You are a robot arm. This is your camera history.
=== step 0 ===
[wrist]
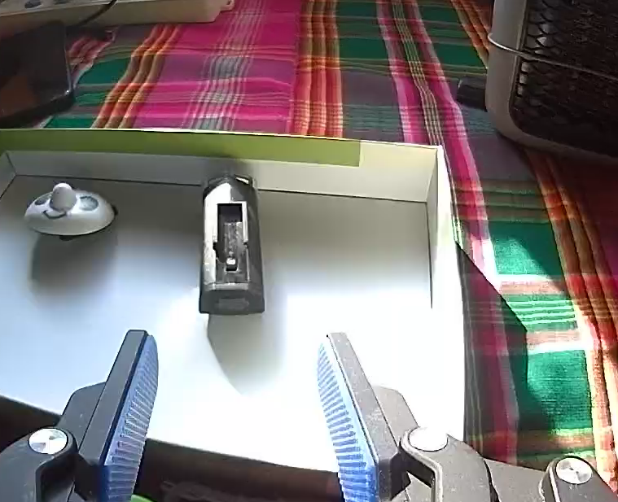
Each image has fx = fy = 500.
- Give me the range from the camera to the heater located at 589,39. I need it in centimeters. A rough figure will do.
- 21 cm.
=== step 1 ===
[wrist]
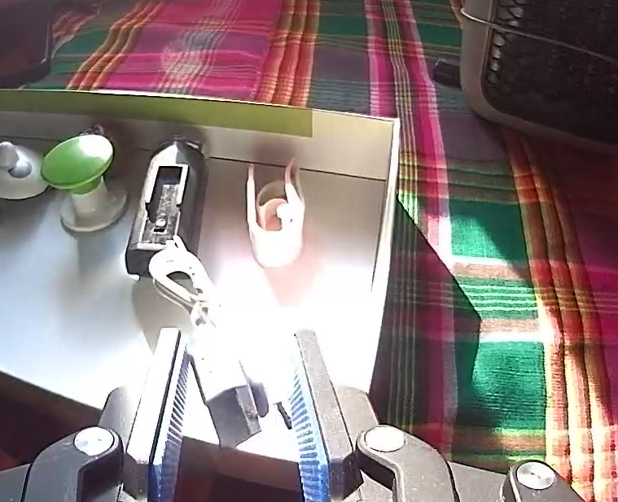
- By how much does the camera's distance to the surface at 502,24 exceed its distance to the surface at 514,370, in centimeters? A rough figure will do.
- 4 cm.
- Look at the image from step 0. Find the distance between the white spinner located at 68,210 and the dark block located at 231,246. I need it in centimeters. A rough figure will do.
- 9 cm.
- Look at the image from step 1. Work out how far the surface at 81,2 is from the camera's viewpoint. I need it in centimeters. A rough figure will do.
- 38 cm.
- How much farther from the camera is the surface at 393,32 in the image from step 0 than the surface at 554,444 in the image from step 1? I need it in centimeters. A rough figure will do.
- 22 cm.
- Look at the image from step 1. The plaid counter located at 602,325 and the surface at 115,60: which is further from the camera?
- The surface at 115,60.
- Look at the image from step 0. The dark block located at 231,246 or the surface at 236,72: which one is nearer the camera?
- The dark block located at 231,246.
